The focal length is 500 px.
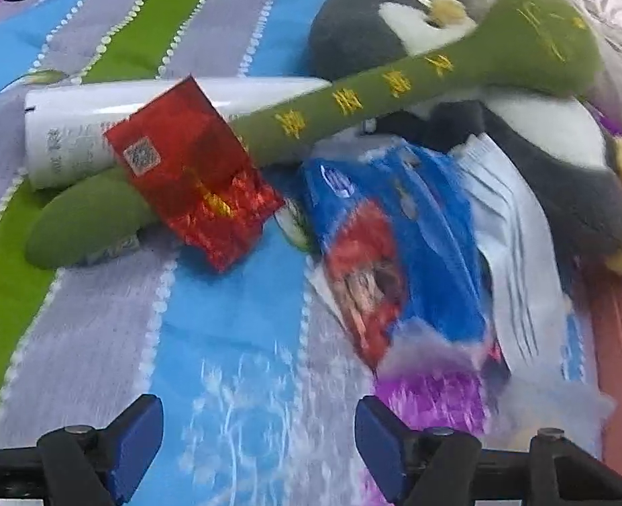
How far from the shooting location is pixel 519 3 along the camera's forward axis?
333 mm

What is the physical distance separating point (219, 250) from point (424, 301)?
0.120m

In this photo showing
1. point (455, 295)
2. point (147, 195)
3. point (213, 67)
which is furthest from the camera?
point (213, 67)

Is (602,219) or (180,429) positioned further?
(602,219)

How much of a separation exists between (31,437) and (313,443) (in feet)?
0.451

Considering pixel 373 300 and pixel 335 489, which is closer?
pixel 335 489

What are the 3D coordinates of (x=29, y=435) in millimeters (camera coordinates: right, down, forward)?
(-121, 79, 183)

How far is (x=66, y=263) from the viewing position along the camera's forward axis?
9.62 inches

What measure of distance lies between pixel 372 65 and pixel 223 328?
209 millimetres

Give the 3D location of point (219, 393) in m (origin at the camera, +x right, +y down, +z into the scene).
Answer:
(-0.044, 0.069, 0.237)

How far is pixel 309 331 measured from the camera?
10.90 inches

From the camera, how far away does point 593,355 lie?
35.9cm

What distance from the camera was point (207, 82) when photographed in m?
0.290

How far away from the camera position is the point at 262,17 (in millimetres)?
426

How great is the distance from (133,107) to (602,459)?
15.51 inches

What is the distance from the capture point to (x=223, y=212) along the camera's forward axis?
25.7 cm

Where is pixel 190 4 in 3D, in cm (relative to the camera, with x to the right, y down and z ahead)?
(-10.2, -22.5, 40.3)

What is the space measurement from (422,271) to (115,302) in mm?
171

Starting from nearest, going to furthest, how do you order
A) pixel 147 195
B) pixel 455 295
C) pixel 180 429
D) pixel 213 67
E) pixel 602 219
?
pixel 180 429
pixel 147 195
pixel 455 295
pixel 602 219
pixel 213 67

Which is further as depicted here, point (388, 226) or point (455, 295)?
point (388, 226)

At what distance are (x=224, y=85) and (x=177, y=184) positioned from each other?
3.17 inches

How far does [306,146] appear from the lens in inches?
11.39

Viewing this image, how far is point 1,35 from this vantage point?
30.9cm
